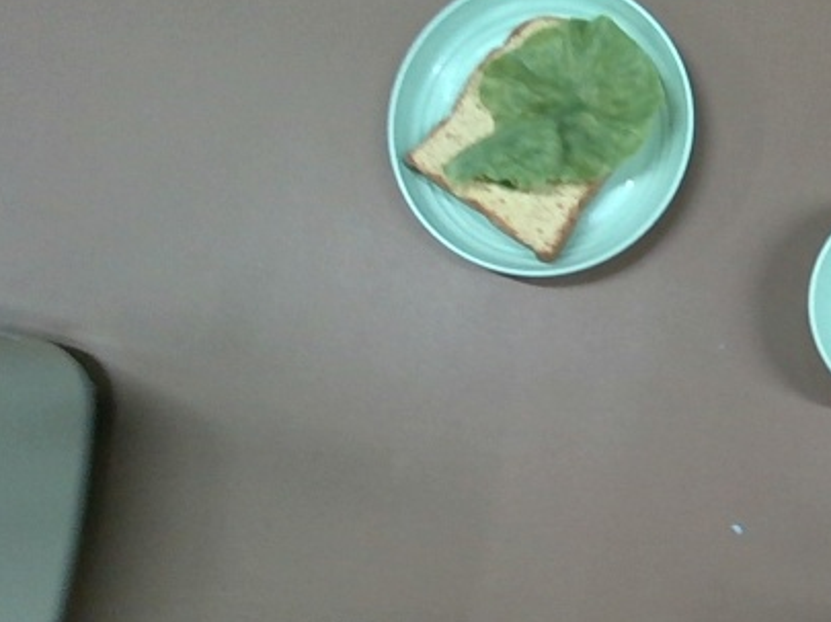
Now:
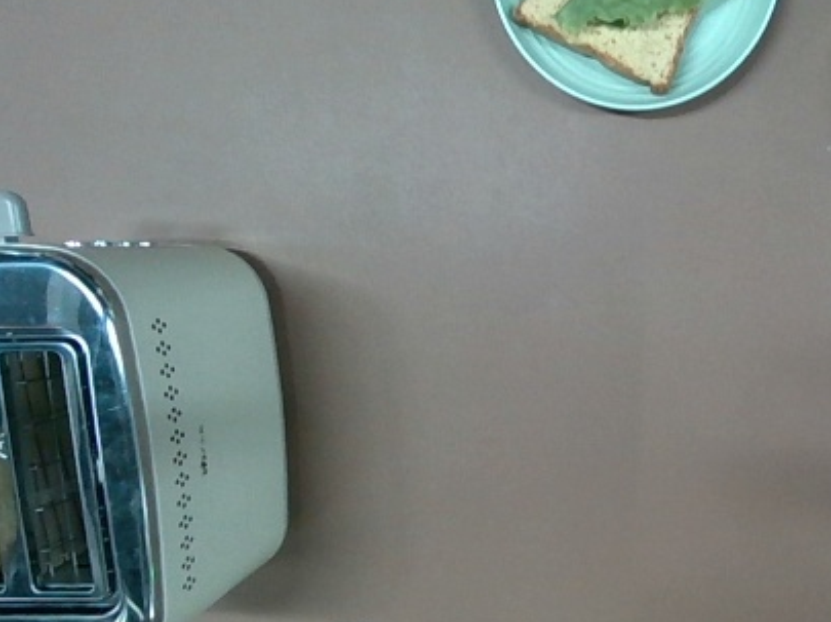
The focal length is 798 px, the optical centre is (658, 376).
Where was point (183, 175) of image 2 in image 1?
[46, 265]
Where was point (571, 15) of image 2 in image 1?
[459, 168]
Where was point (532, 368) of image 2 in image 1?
[360, 532]
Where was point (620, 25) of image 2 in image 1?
[509, 186]
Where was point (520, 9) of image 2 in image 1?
[412, 154]
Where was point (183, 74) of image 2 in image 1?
[73, 166]
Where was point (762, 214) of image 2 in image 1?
[638, 405]
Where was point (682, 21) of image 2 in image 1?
[578, 192]
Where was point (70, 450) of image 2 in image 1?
out of view
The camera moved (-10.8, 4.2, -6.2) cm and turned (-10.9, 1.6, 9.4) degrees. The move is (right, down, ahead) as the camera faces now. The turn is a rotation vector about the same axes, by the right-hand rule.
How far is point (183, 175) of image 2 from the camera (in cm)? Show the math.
Match in image 1: (46, 265)
Lens distortion: too large to triangulate
Depth ≈ 58.7 cm
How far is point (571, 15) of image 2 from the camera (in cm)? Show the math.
Match in image 1: (459, 168)
Lens distortion: small
Corrected for the turn = (459, 168) rotated by (10.9, -1.6, -9.4) degrees = (374, 35)
Disparity in x = 374 − 571 = -197 px
Pixels from centre = 374 − 658 = -284 px
Depth = (focal length × move right − pixels from centre × move ahead) / disparity = (798 × (-10.8) − (-284) × (-6.2)) / (-197) = (-8618.4 − 1760.8) / (-197) = -10379.2 / (-197) = 52.7 cm
